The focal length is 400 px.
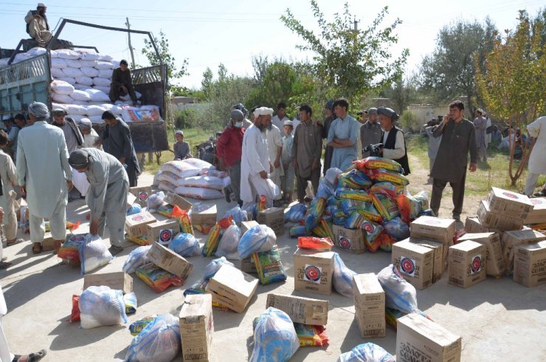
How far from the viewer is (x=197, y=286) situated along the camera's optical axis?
3.56 metres

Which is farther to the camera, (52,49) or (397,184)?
(52,49)

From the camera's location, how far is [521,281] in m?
3.80

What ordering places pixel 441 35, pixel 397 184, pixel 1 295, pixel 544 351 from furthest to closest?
pixel 441 35 → pixel 397 184 → pixel 544 351 → pixel 1 295

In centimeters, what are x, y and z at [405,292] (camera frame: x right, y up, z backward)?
(101, -85, -303)

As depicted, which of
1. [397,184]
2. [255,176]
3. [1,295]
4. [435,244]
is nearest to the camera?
[1,295]

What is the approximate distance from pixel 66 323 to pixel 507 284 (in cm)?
403

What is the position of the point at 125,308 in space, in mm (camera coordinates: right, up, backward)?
(-1263, -1092, -3420)

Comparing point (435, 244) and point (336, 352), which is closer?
point (336, 352)

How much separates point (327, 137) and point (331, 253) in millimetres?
2888

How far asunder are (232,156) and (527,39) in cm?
671

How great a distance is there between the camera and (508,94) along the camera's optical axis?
7.93m

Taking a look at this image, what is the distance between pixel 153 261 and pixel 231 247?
989 mm

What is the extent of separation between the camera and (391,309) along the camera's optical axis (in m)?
3.08

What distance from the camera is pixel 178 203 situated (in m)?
6.36

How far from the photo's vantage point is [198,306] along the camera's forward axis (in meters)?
2.77

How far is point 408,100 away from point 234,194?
2136 cm

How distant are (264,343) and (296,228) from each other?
2.82 meters

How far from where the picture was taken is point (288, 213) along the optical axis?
584cm

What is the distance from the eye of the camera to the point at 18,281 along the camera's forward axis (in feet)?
13.9

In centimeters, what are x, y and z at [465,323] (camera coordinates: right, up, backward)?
(152, -112, -313)

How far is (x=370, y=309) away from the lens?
2908 millimetres

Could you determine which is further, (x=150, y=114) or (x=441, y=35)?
(x=441, y=35)
